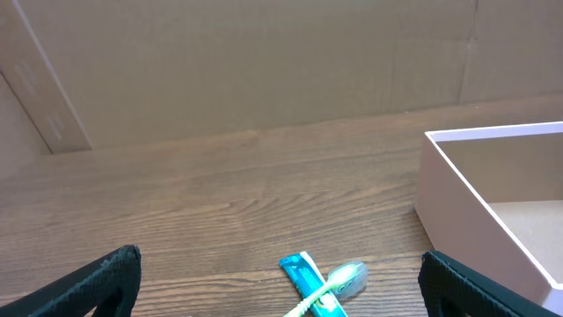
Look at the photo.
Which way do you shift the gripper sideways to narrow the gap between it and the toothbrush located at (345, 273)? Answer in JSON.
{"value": "right"}

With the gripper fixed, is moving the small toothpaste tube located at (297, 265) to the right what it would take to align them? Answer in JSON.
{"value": false}

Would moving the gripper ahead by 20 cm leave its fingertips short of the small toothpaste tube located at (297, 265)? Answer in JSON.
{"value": false}

